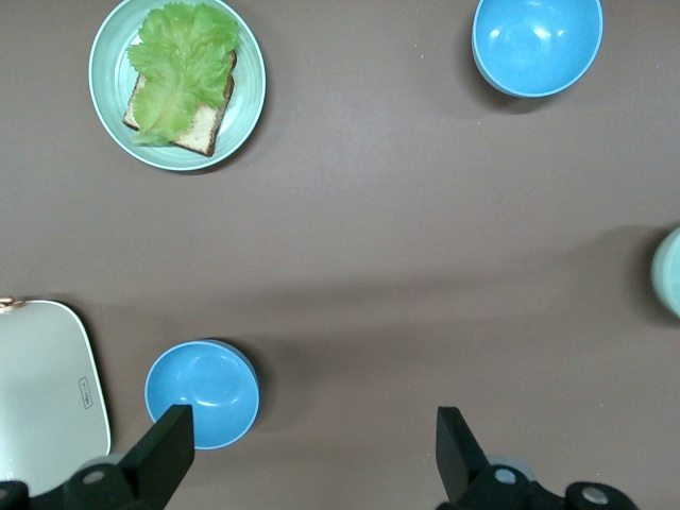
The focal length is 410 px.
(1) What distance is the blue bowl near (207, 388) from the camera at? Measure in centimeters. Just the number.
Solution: 52.8
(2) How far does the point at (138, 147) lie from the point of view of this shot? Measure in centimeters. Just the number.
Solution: 48.3
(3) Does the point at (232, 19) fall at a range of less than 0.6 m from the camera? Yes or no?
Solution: Yes.
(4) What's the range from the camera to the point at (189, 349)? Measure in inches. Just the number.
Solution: 19.9
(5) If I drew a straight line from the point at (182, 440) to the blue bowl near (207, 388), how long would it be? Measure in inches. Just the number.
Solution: 16.5
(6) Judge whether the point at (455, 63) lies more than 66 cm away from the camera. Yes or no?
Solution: No.
